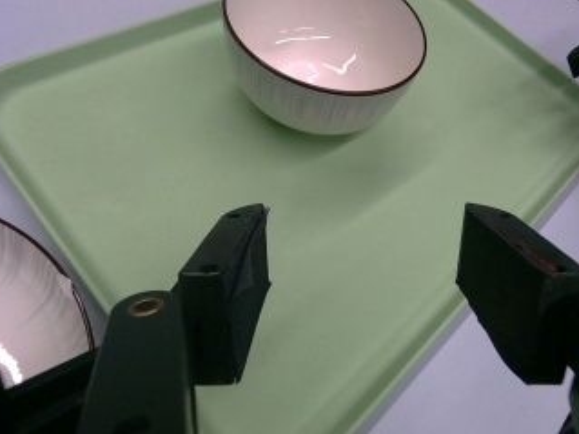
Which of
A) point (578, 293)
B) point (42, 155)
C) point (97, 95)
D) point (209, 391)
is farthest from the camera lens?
point (97, 95)

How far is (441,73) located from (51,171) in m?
0.280

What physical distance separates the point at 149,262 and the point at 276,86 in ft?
0.355

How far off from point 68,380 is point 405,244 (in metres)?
0.193

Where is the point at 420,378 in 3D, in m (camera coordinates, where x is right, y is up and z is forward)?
(0.067, -0.082, 0.195)

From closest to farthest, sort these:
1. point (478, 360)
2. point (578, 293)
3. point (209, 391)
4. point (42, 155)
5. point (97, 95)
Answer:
1. point (578, 293)
2. point (209, 391)
3. point (478, 360)
4. point (42, 155)
5. point (97, 95)

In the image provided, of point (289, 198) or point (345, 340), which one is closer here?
point (345, 340)

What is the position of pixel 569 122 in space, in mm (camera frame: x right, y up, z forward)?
(233, 79, 305)

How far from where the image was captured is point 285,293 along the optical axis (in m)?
0.206

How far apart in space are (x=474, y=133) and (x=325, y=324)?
187mm

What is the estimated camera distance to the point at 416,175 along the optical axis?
255 mm

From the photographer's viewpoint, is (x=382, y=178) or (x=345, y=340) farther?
(x=382, y=178)

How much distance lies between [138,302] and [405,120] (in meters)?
0.247

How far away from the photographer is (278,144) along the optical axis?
0.823ft

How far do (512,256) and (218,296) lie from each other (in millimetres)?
59

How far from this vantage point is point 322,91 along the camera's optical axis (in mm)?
189

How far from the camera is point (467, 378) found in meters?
0.198

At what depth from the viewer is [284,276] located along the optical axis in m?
0.210

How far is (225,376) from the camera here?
78mm

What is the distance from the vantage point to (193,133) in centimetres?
24.5

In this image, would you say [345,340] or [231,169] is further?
[231,169]

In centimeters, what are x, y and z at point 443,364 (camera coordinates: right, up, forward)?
(8.1, -7.7, 19.9)

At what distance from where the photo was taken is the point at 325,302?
0.206m
